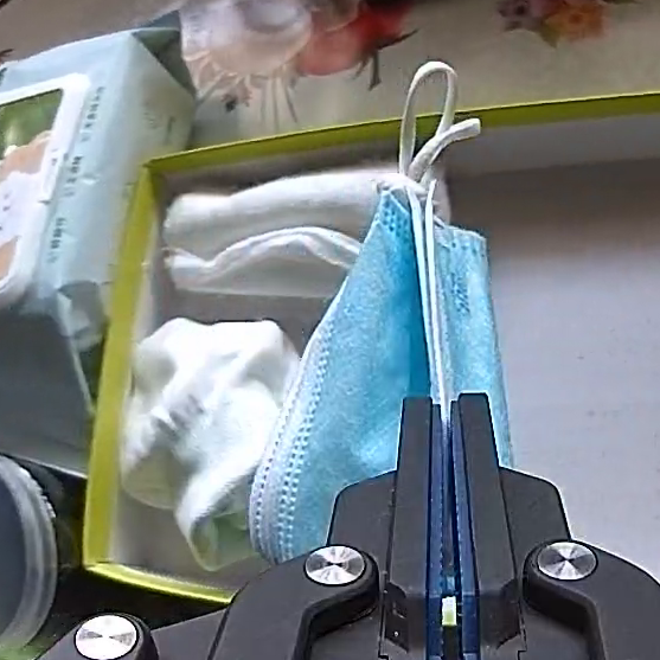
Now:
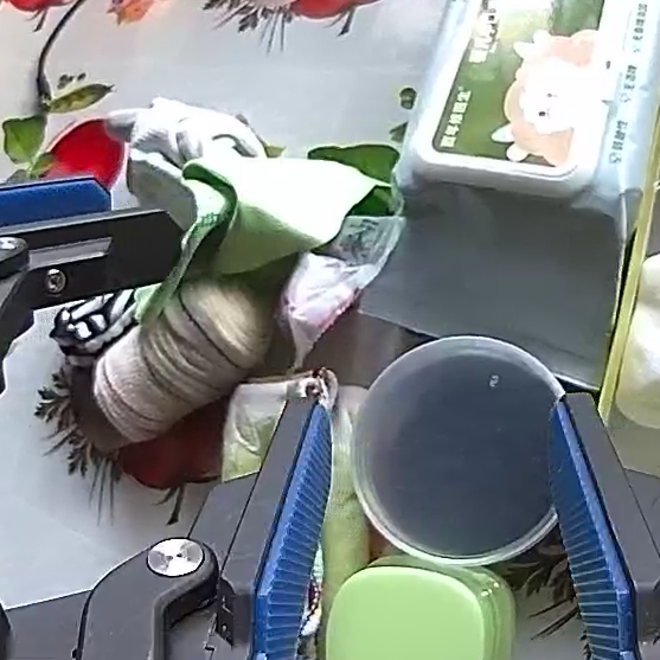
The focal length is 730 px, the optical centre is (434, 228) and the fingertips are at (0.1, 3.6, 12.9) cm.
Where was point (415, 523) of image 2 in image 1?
out of view
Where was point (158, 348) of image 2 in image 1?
out of view
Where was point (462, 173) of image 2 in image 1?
out of view
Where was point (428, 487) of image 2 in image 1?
out of view
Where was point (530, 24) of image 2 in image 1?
[6, 139]
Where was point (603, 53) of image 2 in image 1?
[52, 152]
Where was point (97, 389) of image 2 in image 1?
out of view
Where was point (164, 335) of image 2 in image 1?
out of view
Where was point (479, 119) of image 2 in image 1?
out of view
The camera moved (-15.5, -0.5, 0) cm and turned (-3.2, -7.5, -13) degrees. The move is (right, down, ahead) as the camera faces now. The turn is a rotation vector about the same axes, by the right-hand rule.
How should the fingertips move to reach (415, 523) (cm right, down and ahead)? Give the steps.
Match in image 1: out of view, so can't triangulate
Estimated depth ≈ 20.5 cm
Right of the camera ≈ -0.6 cm
Down from the camera ≈ 8.8 cm
From the fingertips = (right, down, depth) - fingertips = (-0.6, 8.8, 20.5) - (0.1, 3.6, 12.9) = (-0.7, 5.2, 7.6) cm
Is that point where the fingertips would close? no
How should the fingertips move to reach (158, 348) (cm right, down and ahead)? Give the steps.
Match in image 1: out of view, so can't triangulate
Estimated depth ≈ 27.2 cm
Right of the camera ≈ -10.9 cm
Down from the camera ≈ 4.8 cm
From the fingertips = (right, down, depth) - fingertips = (-10.9, 4.8, 27.2) - (0.1, 3.6, 12.9) = (-11.0, 1.2, 14.3) cm
Is that point where the fingertips would close? no
